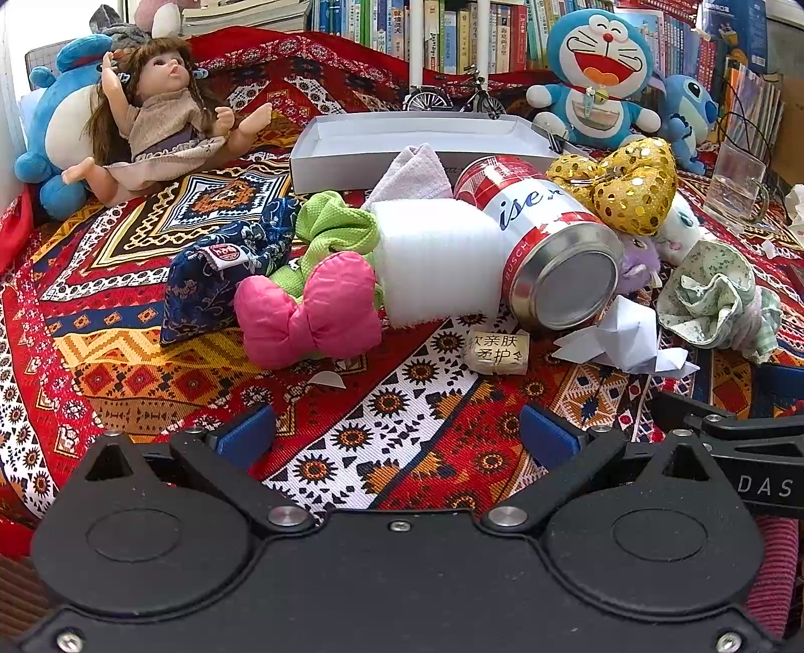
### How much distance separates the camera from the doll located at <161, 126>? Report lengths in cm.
The camera is 31.9 centimetres from the doll located at <161, 126>.

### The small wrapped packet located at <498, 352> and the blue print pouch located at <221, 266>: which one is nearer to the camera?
The blue print pouch, I think.

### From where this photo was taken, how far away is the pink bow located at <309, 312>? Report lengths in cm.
It's roughly 14.7 centimetres from the lens.

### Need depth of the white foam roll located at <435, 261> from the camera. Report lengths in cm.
16.2 centimetres or so.

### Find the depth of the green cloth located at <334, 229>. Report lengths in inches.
Estimated at 6.5 inches.

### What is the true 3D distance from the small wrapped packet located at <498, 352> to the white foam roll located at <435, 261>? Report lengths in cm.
roughly 4.9 centimetres

